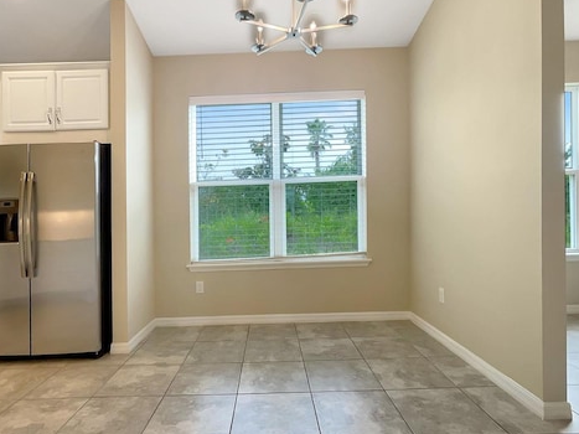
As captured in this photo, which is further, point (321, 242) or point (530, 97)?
point (321, 242)

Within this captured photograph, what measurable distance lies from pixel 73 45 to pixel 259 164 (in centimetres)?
217

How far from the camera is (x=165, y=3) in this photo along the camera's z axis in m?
3.06

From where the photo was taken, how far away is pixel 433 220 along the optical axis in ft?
10.6

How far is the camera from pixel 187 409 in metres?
1.85

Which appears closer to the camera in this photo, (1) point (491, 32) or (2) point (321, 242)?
(1) point (491, 32)

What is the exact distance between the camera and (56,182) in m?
2.62

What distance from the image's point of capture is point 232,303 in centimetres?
362

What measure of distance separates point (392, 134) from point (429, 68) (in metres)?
0.71

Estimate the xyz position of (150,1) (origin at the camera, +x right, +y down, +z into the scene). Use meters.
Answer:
(-1.22, -1.86, 3.03)

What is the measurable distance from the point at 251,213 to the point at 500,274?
2367mm

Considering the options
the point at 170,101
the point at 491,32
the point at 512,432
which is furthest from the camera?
the point at 170,101

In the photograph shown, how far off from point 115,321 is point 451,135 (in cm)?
317

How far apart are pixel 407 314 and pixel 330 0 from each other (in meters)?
3.13

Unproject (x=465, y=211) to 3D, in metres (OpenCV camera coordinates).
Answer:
(1.32, -0.03, 2.69)

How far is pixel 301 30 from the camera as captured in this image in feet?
7.71

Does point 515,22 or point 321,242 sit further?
point 321,242

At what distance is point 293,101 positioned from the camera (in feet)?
12.5

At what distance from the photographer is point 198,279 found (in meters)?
3.60

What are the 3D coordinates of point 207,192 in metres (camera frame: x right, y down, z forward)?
(-0.92, -0.26, 3.74)

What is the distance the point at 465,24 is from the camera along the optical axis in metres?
2.71

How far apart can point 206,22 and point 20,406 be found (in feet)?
11.1

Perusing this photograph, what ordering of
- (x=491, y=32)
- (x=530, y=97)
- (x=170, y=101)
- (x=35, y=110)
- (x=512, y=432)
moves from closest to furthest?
(x=512, y=432) → (x=530, y=97) → (x=491, y=32) → (x=35, y=110) → (x=170, y=101)
